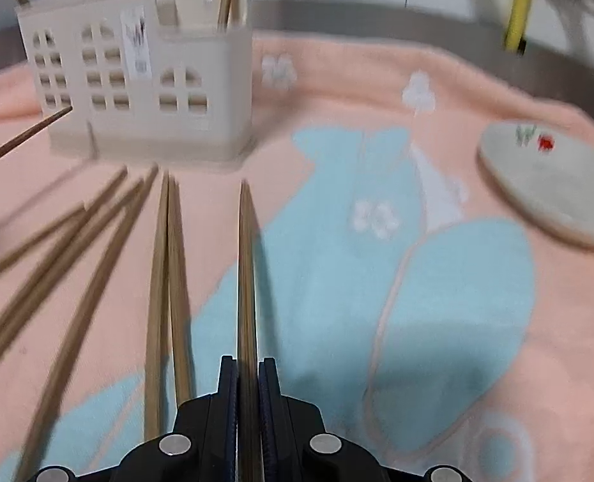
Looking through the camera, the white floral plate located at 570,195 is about 29.6 centimetres away.
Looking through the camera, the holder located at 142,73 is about 24.4 centimetres away.
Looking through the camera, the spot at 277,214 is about 25.4 centimetres away.
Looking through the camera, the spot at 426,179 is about 30.3 centimetres away.
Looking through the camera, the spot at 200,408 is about 8.9 centimetres away.
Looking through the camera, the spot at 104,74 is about 24.6 centimetres away.
